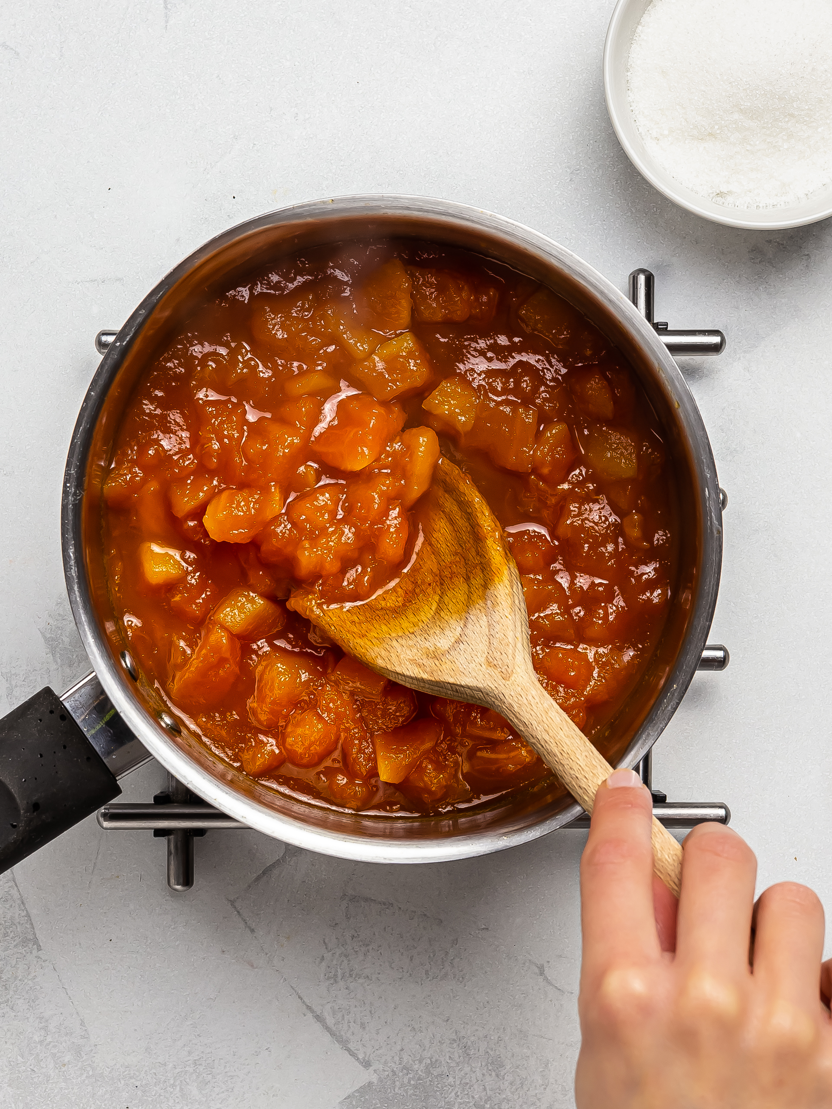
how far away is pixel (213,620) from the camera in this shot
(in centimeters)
35.5 centimeters
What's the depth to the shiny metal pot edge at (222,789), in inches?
13.7 inches
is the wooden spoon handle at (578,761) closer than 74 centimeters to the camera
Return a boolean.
True
